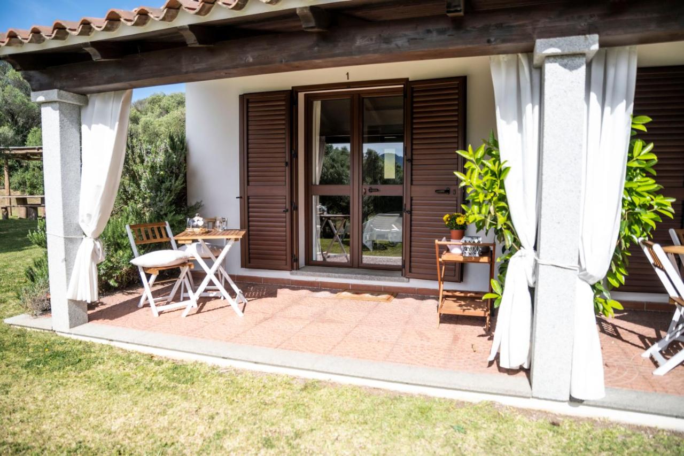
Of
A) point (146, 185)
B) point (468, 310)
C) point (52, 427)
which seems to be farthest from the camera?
point (146, 185)

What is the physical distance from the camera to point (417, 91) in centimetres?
521

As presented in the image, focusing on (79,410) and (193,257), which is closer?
(79,410)

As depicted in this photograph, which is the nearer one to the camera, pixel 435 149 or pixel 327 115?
pixel 435 149

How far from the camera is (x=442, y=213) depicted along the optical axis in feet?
17.0

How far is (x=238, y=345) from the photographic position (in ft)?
12.0

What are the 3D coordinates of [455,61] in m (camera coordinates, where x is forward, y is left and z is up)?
(5.04, -1.27, 1.86)

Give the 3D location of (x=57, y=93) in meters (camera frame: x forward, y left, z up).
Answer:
(3.96, 2.50, 1.18)

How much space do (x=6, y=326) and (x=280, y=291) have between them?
278 centimetres

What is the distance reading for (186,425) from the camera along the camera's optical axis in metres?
2.58

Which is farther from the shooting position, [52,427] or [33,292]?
[33,292]

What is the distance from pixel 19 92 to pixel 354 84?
21.5 m

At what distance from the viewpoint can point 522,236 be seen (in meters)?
2.94

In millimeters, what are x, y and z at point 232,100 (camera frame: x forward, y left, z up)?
(6137, 1499, 1743)

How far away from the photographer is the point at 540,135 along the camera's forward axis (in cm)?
288

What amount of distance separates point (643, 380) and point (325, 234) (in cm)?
412

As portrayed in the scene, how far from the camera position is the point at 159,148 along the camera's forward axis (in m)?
6.23

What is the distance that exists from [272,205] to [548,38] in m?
4.00

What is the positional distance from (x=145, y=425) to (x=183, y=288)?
2.73m

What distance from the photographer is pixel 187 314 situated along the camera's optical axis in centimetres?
455

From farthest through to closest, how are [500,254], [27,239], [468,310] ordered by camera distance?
[27,239]
[500,254]
[468,310]

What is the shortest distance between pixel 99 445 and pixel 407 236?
375 cm

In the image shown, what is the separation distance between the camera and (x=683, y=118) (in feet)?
14.8
